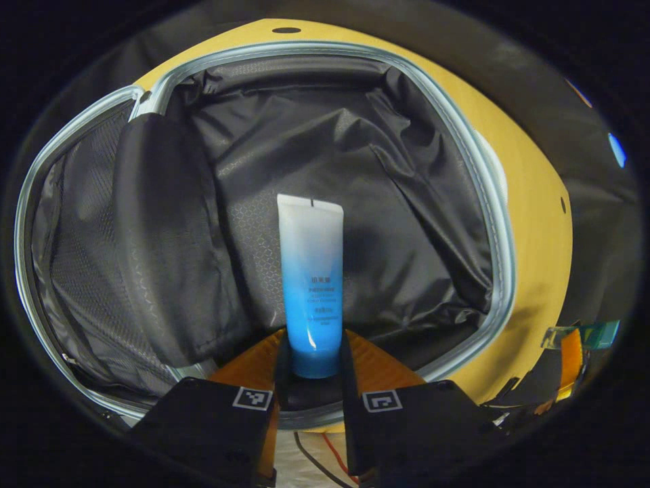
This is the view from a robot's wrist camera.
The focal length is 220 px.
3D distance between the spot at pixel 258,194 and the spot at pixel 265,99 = 10 centimetres.
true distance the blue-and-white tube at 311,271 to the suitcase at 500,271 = 14 centimetres.
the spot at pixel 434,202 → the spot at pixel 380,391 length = 15 centimetres.
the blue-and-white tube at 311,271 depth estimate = 12 centimetres.
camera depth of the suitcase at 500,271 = 12 centimetres.
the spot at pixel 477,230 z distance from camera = 13 centimetres.
